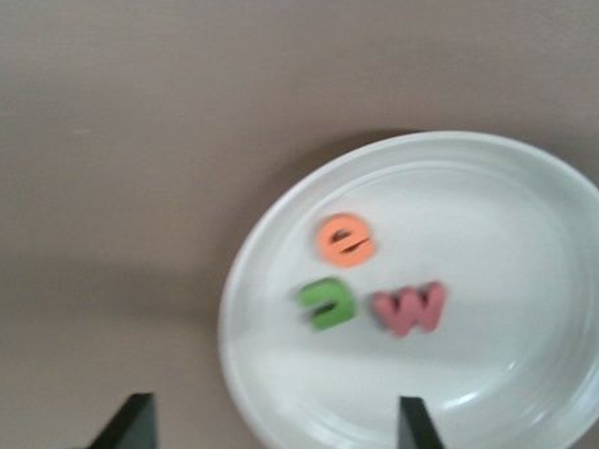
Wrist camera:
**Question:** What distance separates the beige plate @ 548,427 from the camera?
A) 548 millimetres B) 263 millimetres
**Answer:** B

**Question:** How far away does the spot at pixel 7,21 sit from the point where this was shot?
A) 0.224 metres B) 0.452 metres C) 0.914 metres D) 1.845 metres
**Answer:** A

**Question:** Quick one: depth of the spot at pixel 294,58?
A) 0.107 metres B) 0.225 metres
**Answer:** B

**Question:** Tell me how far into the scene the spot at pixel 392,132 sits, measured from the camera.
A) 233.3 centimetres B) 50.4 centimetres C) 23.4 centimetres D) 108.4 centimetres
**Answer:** C

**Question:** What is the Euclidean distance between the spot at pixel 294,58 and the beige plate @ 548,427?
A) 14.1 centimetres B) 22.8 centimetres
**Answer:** B

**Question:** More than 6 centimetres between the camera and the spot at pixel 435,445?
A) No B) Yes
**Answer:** B

